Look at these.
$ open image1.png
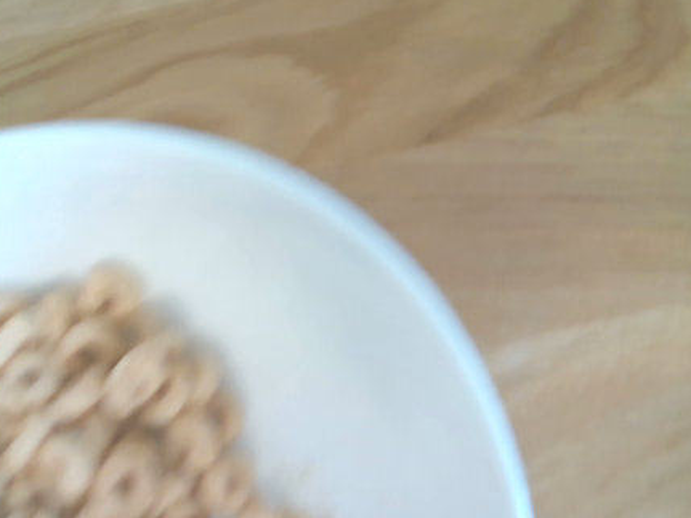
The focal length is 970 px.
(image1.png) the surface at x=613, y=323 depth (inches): 8.7
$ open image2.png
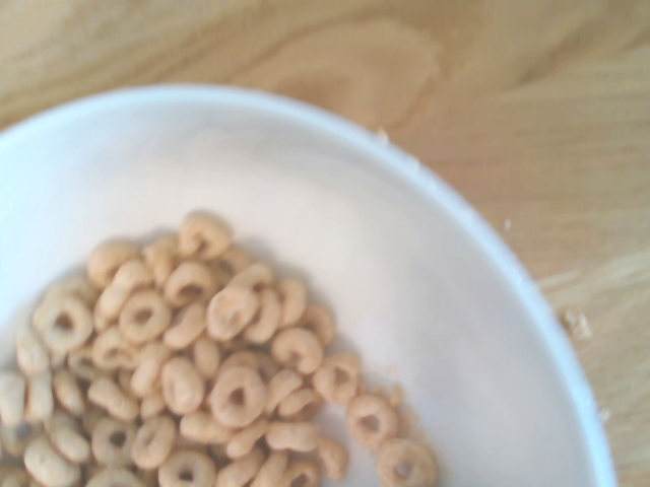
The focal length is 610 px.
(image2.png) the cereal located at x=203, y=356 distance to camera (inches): 6.6
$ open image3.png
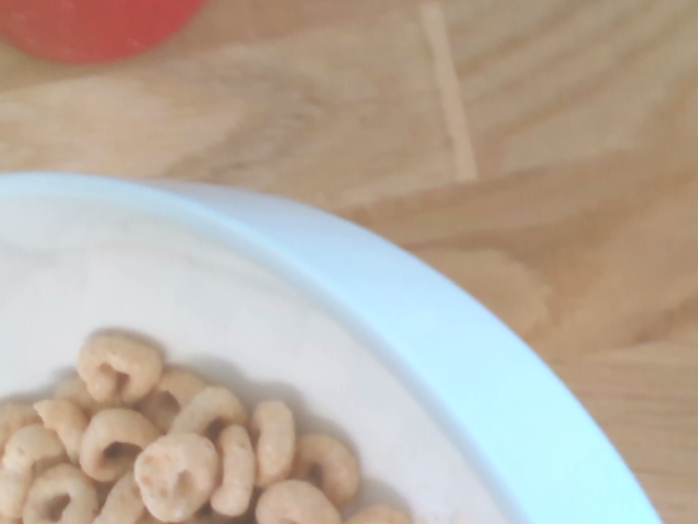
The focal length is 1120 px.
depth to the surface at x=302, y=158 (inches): 11.5
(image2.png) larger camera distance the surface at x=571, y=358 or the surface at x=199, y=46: surface at x=199, y=46
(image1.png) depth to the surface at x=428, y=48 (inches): 9.4
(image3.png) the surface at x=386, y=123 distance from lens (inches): 11.5
